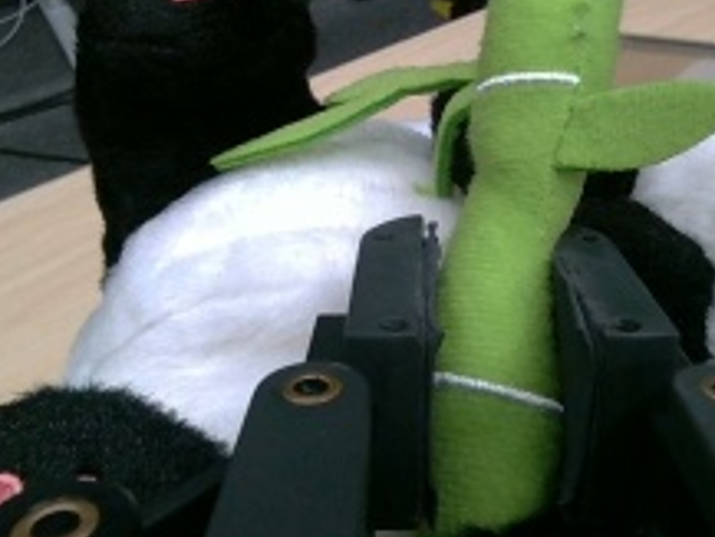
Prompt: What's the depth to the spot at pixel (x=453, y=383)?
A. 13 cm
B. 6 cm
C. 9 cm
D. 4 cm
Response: C

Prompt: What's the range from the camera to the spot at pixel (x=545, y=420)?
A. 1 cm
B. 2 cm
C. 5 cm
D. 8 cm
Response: D

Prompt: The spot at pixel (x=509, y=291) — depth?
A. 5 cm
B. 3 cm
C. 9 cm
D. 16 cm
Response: C

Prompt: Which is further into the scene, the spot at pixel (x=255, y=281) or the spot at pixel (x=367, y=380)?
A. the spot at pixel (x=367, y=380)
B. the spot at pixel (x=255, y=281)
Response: B

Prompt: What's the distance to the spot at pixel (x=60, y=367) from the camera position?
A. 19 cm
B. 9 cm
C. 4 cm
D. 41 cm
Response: D

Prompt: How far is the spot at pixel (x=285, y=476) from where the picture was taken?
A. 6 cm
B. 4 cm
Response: A

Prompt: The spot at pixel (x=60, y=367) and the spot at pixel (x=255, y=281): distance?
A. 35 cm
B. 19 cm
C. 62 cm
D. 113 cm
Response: A

